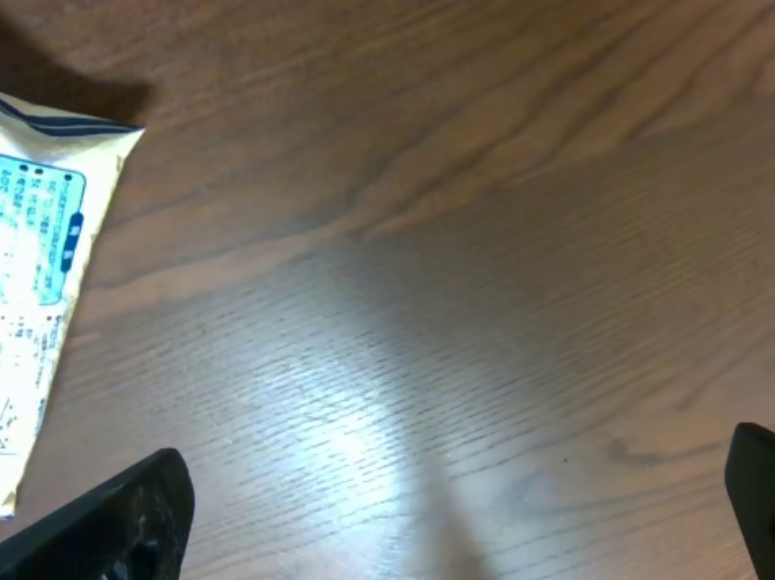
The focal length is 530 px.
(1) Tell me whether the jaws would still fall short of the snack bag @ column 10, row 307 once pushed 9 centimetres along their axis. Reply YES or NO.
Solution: YES.
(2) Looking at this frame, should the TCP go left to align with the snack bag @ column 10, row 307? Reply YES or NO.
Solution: YES.
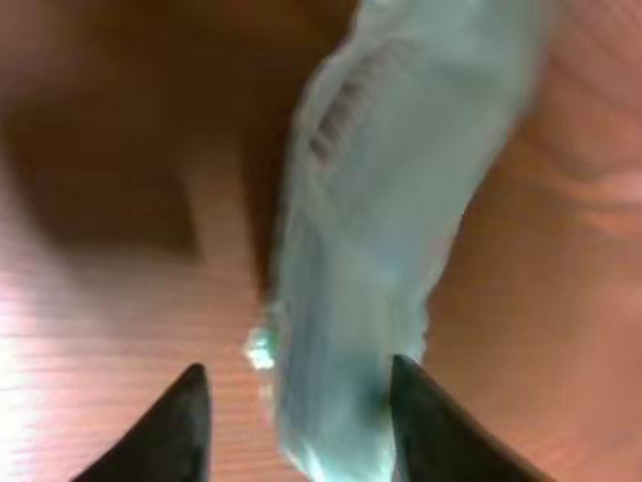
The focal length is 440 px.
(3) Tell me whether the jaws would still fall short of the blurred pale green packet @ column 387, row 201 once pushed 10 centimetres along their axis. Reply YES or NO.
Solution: NO.
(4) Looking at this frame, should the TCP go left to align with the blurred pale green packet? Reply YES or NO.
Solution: NO.
